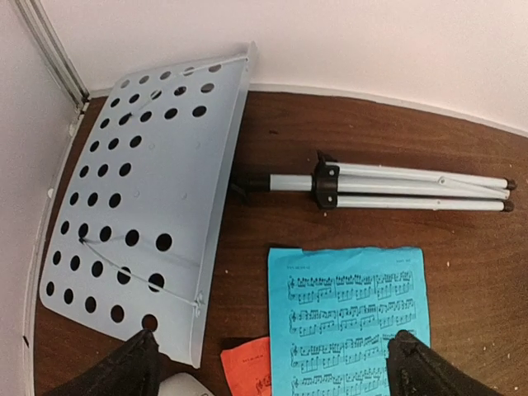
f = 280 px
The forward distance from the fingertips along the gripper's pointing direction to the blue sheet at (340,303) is 17 centimetres.
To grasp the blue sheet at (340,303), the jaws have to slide right.
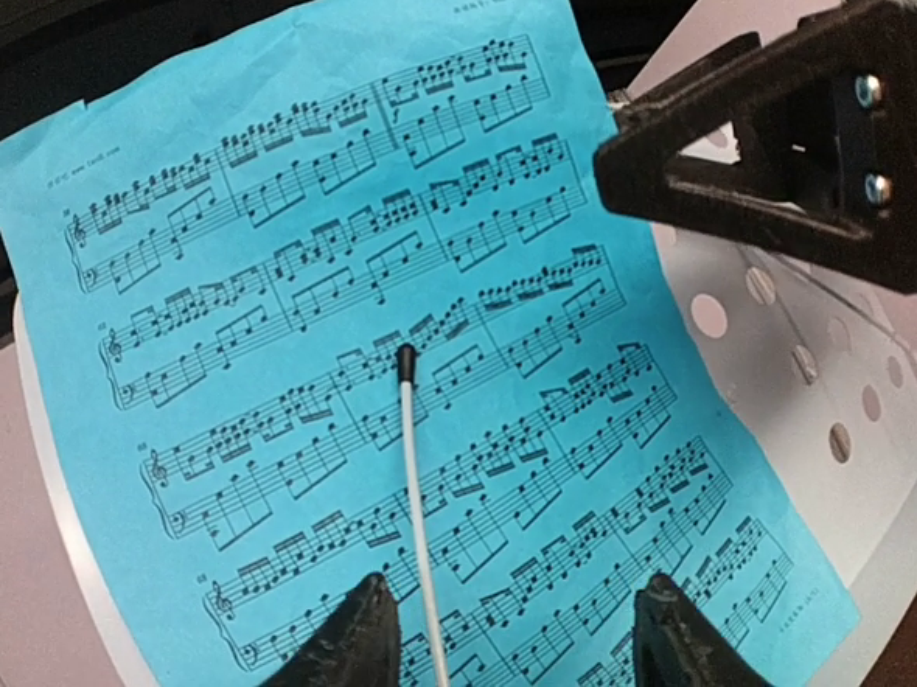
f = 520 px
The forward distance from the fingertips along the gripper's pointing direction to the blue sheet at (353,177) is 10 centimetres.
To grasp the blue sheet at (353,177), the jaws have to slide left.
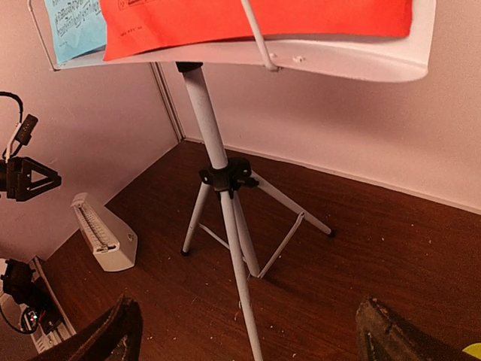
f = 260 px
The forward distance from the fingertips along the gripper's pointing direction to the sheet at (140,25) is 11 centimetres.
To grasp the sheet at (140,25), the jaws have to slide left.
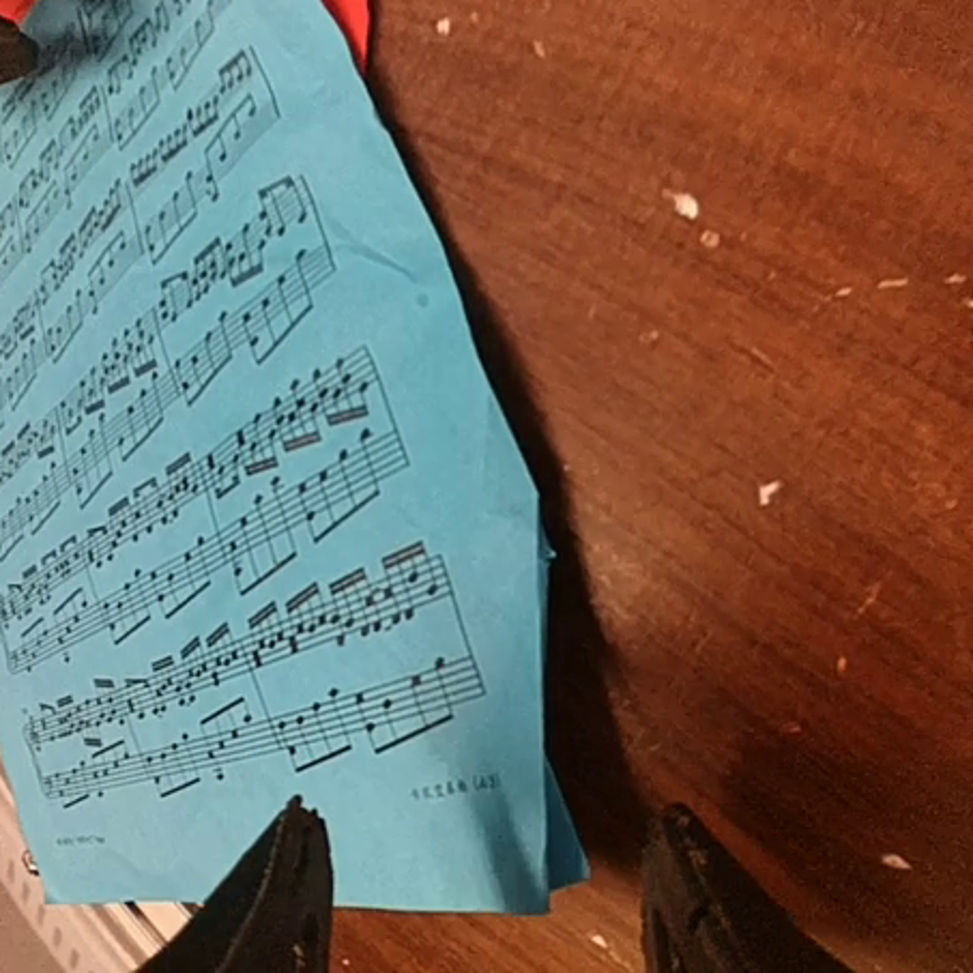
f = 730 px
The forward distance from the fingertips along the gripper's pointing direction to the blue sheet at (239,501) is 6 centimetres.
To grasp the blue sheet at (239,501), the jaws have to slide left.
